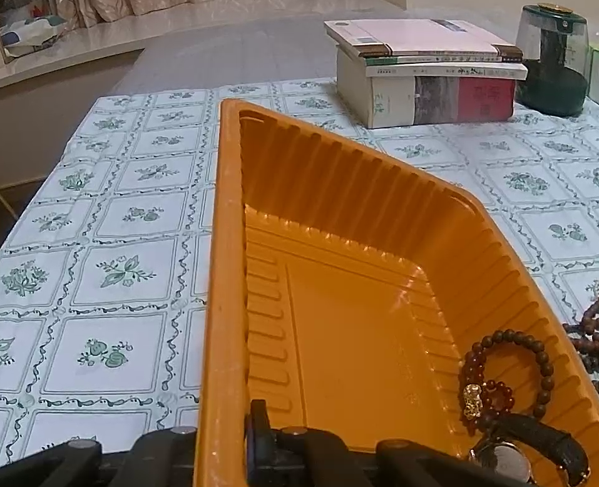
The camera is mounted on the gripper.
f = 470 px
dist pixel column 586, row 331 to pixel column 27, row 39 in inches?
Answer:
75.7
Can you tell me which is farther away, pixel column 554, row 300 or pixel column 132, row 386?
Answer:
pixel column 554, row 300
I wonder if pixel column 27, row 39 is further away from the camera than pixel column 560, row 117.
Answer:
yep
In terms of distance to the camera, which is greater: pixel column 346, row 338 or pixel column 563, row 236?
Answer:
pixel column 563, row 236
